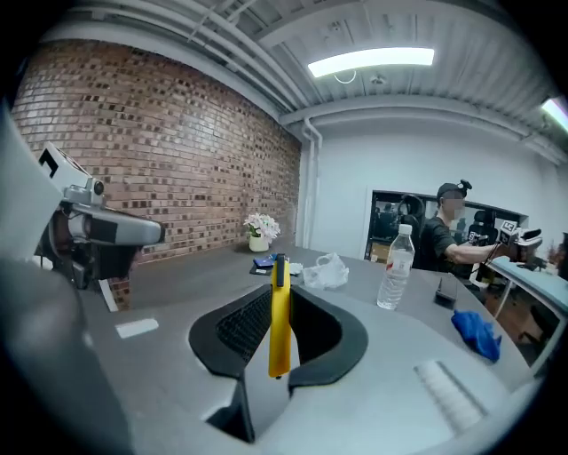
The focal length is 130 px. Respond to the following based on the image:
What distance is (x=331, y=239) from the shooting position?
230.2cm

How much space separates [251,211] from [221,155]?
0.77m

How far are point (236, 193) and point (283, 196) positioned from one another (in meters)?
0.96

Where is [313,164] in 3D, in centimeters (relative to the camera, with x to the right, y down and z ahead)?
(54.1, -100.4, 222.6)

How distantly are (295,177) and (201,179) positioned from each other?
181.1 centimetres

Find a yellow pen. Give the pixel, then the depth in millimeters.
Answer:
(279,331), 90 millimeters

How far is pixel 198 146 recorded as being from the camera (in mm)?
1017

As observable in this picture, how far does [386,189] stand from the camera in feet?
5.78

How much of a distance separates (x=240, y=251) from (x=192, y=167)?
36.97 inches

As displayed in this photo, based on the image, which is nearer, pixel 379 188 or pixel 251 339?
pixel 251 339

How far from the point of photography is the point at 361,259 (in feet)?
6.68

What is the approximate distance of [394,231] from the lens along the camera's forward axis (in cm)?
182.8

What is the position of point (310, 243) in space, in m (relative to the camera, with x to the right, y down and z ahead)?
(0.495, 0.404, 2.395)

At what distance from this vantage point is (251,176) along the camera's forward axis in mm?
1620

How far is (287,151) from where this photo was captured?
2.21 m

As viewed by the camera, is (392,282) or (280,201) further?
(280,201)

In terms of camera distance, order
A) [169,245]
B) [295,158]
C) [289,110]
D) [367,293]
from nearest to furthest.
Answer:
[367,293]
[169,245]
[289,110]
[295,158]

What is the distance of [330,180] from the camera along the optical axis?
222.7cm
